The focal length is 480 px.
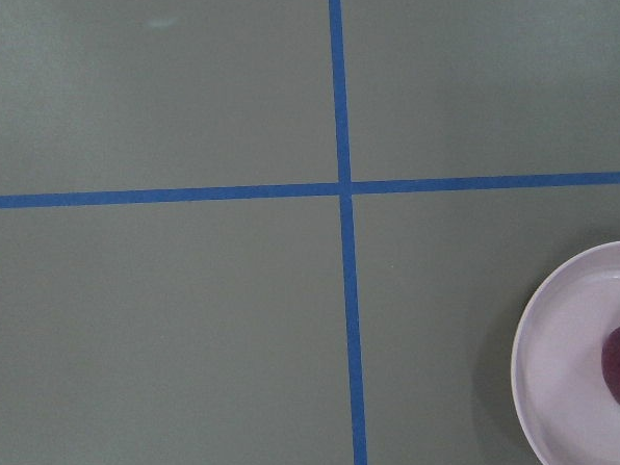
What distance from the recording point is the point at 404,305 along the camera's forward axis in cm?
38.3

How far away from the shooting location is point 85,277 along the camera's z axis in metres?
0.38

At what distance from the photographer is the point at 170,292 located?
381 millimetres

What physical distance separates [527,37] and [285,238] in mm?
267

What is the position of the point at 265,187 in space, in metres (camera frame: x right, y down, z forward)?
(-0.036, -0.036, 0.391)

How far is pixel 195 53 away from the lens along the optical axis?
1.318ft

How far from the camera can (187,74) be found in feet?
1.31

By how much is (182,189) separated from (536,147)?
0.29 meters

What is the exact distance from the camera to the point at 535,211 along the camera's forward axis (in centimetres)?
39.2

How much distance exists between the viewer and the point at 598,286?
381 millimetres

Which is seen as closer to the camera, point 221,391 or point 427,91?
point 221,391

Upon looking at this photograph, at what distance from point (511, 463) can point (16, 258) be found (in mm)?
420

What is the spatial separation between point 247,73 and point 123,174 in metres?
0.13

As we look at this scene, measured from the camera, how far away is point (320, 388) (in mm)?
375

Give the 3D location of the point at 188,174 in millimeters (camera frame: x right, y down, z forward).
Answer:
(-98, -47, 391)

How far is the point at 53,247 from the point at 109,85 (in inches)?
5.42

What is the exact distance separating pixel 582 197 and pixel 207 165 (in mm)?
308

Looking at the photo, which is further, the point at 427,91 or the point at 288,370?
the point at 427,91

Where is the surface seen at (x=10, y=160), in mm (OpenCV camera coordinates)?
(-240, -58, 391)

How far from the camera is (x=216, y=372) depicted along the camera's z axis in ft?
1.23
